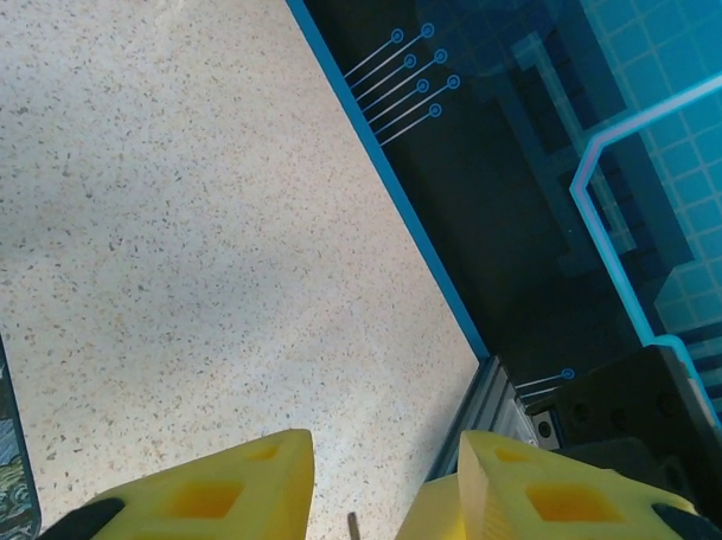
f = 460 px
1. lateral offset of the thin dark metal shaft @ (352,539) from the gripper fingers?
Left: 26 millimeters
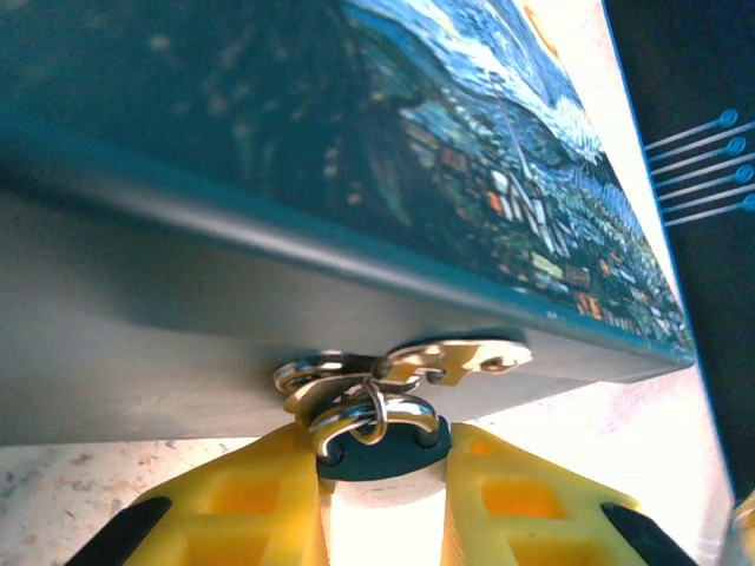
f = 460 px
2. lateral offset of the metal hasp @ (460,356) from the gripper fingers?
Right: 13 millimeters
